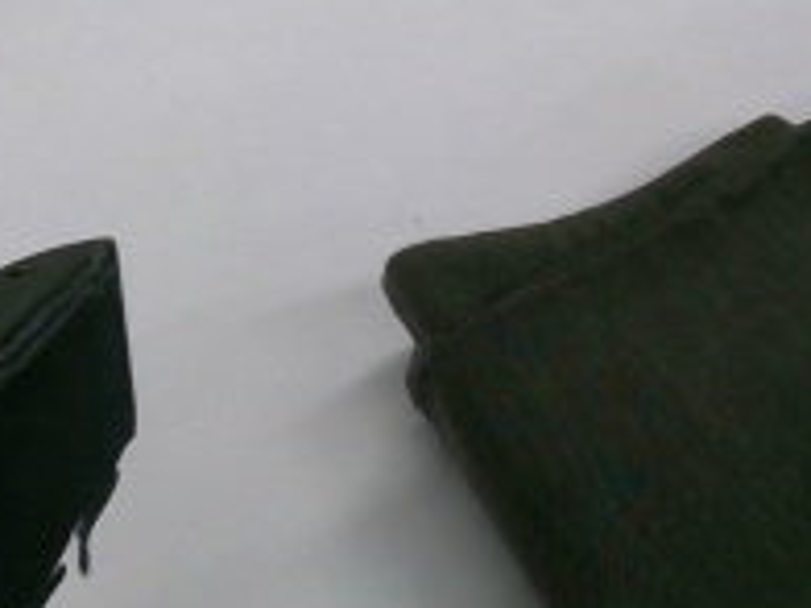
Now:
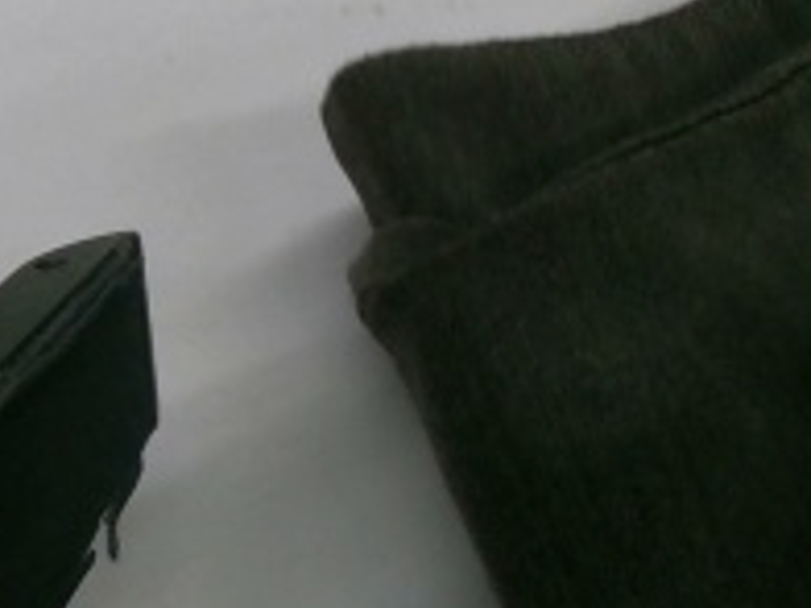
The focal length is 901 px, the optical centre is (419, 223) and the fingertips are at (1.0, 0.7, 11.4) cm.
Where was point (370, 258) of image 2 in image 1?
[414, 361]
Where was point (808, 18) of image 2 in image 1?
[677, 196]
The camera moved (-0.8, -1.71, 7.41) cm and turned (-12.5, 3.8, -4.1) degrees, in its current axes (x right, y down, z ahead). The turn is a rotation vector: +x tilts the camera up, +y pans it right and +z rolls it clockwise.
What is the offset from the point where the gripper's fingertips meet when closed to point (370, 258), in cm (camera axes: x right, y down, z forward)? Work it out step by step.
In image 1: (414, 361)
Lens distortion: small
Without the rotation = (414, 361) rotated by (12.5, -3.8, 4.1) degrees = (351, 161)
Shift in y = 161 − 258 = -97 px
Pixels from centre = 161 − 223 = -62 px
Depth = (focal length × move down − pixels from centre × move ahead) / shift = (901 × (-1.71) − (-62) × 7.41) / (-97) = (-1540.71 − (-459.42)) / (-97) = -1081.29 / (-97) = 11.1 cm
Right of the camera = (x − centre x) × depth / focal length = (370 − 419) × 11.1 / 901 = -0.6 cm
Down from the camera = (y − centre y) × depth / focal length = (258 − 223) × 11.1 / 901 = 0.4 cm
Offset = (right, down, depth) − fingertips = (-0.6, 0.4, 11.1) − (1.0, 0.7, 11.4) = (-1.6, -0.3, -0.3) cm
Would closing now pinch that exact spot? yes
